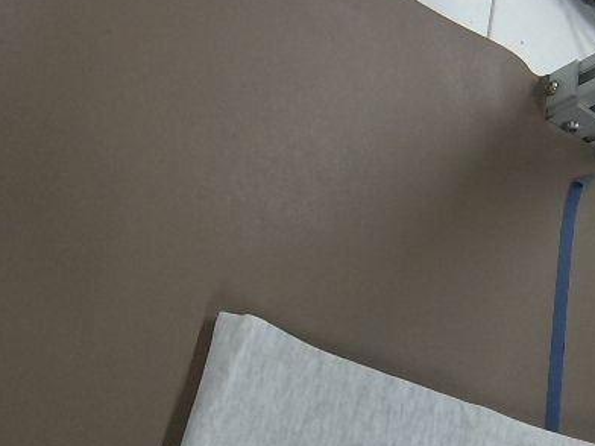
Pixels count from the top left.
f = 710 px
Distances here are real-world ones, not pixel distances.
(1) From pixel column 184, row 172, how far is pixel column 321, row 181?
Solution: 7.0cm
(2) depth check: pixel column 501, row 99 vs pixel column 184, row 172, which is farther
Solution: Pixel column 501, row 99
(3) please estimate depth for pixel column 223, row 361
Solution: 27.9cm
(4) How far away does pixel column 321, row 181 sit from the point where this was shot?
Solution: 33.9cm
